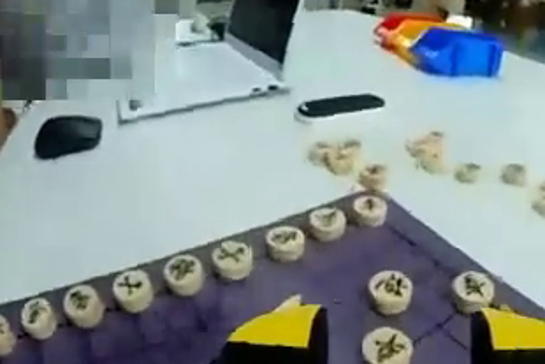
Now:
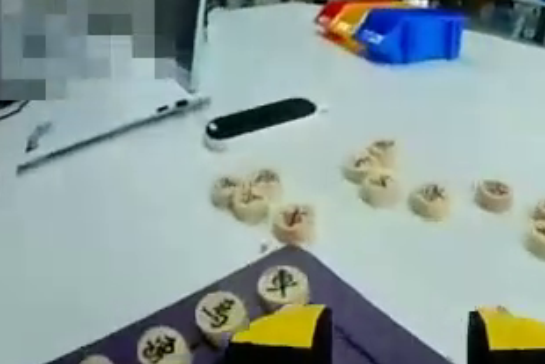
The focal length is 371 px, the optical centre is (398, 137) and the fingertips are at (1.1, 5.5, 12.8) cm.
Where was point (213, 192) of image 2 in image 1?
[310, 150]
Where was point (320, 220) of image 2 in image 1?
[391, 176]
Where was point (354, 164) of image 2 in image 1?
[414, 144]
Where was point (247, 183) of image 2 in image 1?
[337, 147]
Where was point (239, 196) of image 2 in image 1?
[333, 154]
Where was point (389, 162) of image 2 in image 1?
[440, 146]
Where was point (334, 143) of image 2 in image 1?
[399, 129]
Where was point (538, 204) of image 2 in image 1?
[544, 182]
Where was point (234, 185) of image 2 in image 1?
[327, 147]
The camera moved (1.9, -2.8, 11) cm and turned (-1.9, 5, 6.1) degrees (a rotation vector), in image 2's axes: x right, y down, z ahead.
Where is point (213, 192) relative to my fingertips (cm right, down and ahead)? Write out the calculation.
Same point in image 1: (310, 150)
Lens distortion: too large to triangulate
Depth by eye ~ 24.6 cm
Right of the camera ~ -13.6 cm
Down from the camera ~ 4.0 cm
From the fingertips = (right, down, depth) - fingertips = (-13.6, 4.0, 24.6) - (1.1, 5.5, 12.8) = (-14.7, -1.5, 11.8) cm
If I closed now, would that point be between the fingertips? no
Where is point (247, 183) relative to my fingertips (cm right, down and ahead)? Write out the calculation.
Same point in image 1: (337, 147)
Lens distortion: too large to triangulate
Depth by eye ~ 25.5 cm
Right of the camera ~ -11.1 cm
Down from the camera ~ 3.4 cm
From the fingertips = (right, down, depth) - fingertips = (-11.1, 3.4, 25.5) - (1.1, 5.5, 12.8) = (-12.2, -2.1, 12.7) cm
If I closed now, would that point be between the fingertips? no
